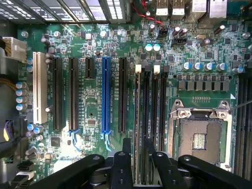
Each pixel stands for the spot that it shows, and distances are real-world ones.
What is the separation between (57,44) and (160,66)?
0.131 meters

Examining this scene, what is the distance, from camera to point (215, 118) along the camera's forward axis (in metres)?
0.186

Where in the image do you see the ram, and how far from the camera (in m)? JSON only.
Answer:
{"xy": [137, 118], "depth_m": 0.190}

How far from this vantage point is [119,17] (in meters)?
0.171

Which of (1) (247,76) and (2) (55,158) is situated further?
(2) (55,158)

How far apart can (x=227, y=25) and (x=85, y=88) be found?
18.7cm

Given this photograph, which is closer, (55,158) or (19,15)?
(19,15)

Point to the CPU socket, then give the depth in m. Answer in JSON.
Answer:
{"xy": [199, 137], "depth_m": 0.188}

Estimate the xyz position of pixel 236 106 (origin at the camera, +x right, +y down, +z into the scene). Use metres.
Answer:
(0.124, 0.012, 0.170)

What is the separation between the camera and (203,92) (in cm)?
18.7

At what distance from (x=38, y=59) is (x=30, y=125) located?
0.083 metres

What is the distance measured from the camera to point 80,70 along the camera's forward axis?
0.194m

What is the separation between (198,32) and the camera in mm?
184

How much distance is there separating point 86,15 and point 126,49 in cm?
6.0

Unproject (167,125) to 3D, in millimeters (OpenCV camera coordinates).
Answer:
(51, 36, 190)

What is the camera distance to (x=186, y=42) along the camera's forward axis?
0.176m

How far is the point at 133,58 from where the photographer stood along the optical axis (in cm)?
18.9

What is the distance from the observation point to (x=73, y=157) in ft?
0.656
